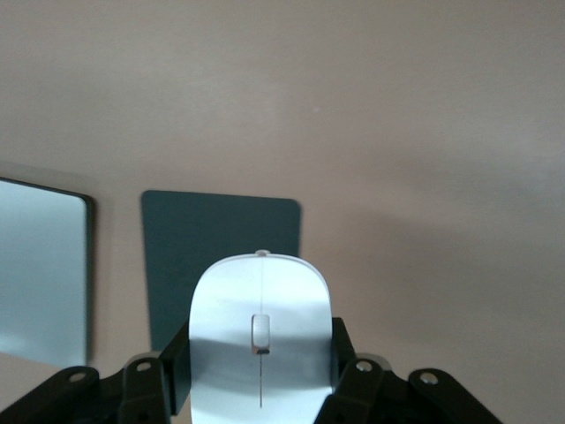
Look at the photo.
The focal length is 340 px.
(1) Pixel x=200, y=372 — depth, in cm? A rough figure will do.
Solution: 13 cm
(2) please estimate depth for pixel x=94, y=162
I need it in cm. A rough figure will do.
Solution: 34 cm
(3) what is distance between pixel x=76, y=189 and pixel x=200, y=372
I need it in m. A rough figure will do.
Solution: 0.30 m
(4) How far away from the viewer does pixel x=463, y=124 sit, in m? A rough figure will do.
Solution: 0.29 m
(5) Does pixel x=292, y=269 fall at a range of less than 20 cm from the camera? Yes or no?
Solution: yes
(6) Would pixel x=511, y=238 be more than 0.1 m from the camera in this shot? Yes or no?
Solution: yes
